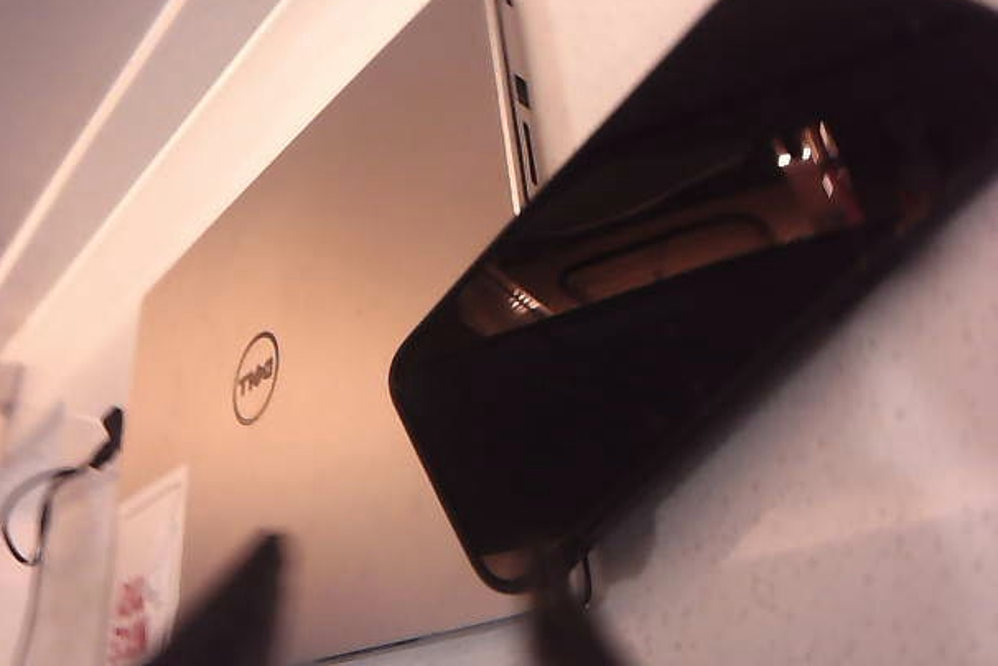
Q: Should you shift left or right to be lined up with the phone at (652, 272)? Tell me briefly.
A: Going by the photo, right.
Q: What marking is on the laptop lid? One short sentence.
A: It has a DELL logo inside a circle.
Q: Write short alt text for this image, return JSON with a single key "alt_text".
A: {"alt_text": "Tilted close-up of a closed Dell laptop with a glossy-screened device in front of it and gripper tips at the bottom edge"}
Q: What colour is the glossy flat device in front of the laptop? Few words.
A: Black
